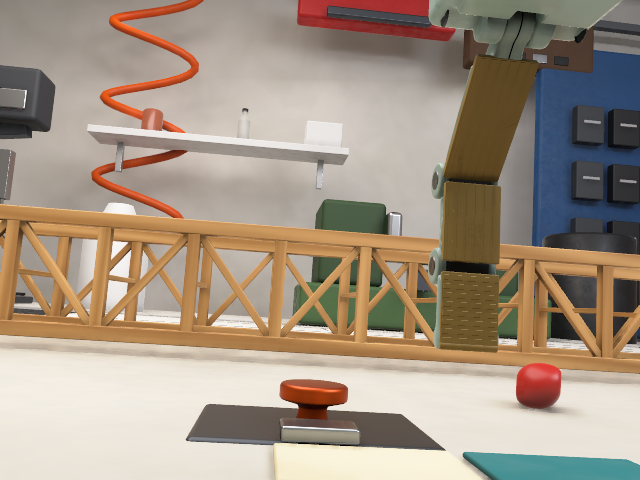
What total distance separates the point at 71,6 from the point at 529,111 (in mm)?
2744

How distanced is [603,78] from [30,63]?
316.4 cm

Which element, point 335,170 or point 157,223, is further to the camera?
point 335,170

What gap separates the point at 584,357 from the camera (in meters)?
1.090

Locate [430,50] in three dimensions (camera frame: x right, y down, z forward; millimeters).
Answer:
(663, -1137, 3489)

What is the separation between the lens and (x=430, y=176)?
11.170 feet

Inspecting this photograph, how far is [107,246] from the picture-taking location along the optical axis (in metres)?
1.032

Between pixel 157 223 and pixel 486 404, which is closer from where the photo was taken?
pixel 486 404

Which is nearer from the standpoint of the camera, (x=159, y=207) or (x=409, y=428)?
(x=409, y=428)

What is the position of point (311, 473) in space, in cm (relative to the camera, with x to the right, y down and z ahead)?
(-0.5, 13.9, 34.7)

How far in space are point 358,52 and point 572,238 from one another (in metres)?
1.666

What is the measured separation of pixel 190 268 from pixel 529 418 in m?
0.634

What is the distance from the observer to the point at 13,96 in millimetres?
2297

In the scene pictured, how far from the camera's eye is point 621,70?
3170mm

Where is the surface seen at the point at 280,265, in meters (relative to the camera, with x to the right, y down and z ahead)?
(-0.072, 0.046, 1.057)

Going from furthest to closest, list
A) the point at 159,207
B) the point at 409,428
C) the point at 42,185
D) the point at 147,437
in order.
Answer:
the point at 42,185, the point at 159,207, the point at 409,428, the point at 147,437

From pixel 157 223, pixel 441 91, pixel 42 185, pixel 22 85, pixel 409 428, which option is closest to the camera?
pixel 409 428

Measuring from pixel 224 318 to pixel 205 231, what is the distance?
123.4cm

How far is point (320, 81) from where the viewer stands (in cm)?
340.4

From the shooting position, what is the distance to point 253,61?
3.379 metres

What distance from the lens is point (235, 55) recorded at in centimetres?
337.2

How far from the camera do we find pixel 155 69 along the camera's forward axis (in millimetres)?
3319

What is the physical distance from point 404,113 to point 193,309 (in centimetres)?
265.0
